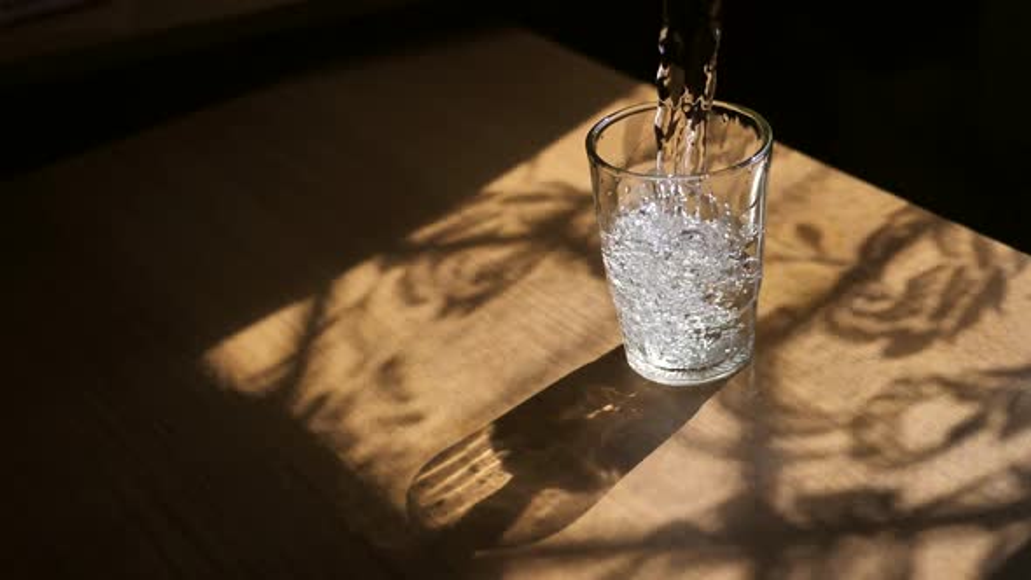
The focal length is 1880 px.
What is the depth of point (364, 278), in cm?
98.5
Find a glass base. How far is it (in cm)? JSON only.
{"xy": [692, 372], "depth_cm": 88.4}
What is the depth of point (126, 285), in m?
1.01
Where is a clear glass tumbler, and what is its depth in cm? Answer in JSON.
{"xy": [682, 241], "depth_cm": 87.5}
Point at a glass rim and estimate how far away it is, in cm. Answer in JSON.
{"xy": [687, 175], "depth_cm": 87.0}
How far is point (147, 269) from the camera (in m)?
1.02
